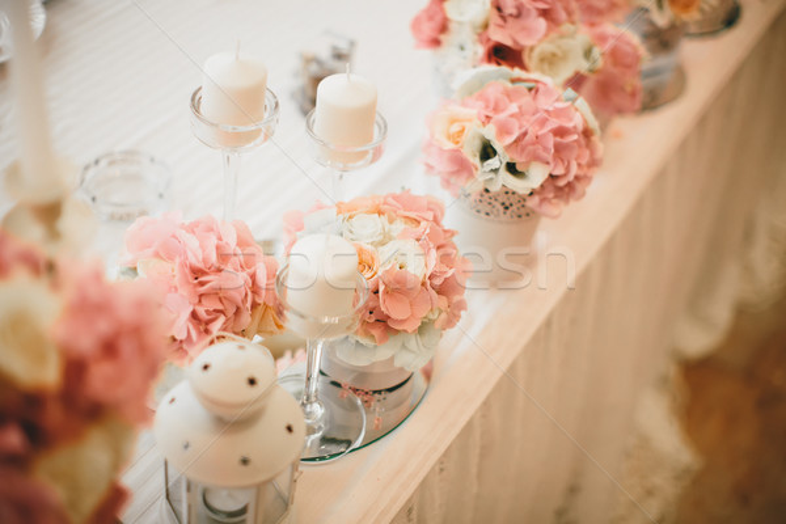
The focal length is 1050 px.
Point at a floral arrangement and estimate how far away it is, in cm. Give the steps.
Position in the image: (396, 274)
Opposite edges: (368, 197), (426, 362)
Size in the image = √((426 - 368)² + (362 - 197)²) = 175 px
True size ≈ 12.9 cm
Depth = focal length × true size / size in the image = 1050 × 12.9 / 175 = 77.4 cm
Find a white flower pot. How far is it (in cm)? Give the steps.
Position in the image: (377, 389)
Opposite edges: (322, 359), (413, 409)
Size in the image = √((413 - 322)² + (409 - 359)²) = 104 px
True size ≈ 8.1 cm
Depth = focal length × true size / size in the image = 1050 × 8.1 / 104 = 81.8 cm
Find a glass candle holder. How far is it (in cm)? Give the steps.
Position in the image: (315, 388)
Opposite edges: (286, 265), (333, 459)
Size in the image = √((333 - 286)² + (459 - 265)²) = 200 px
True size ≈ 15.5 cm
Depth = focal length × true size / size in the image = 1050 × 15.5 / 200 = 81.4 cm
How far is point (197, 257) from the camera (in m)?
0.73
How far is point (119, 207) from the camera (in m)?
0.94
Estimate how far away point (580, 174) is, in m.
0.87
